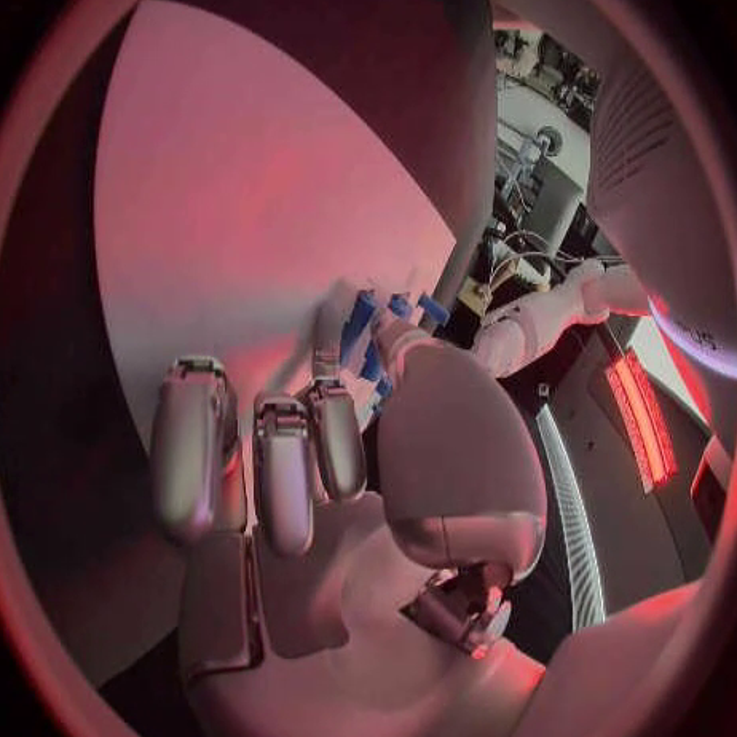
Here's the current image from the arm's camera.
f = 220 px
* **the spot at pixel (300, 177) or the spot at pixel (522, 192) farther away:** the spot at pixel (522, 192)
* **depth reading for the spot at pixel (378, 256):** 14 centimeters
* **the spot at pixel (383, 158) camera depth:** 9 centimeters
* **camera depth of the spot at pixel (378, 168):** 10 centimeters
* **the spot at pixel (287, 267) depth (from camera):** 9 centimeters
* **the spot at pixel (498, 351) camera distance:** 36 centimeters
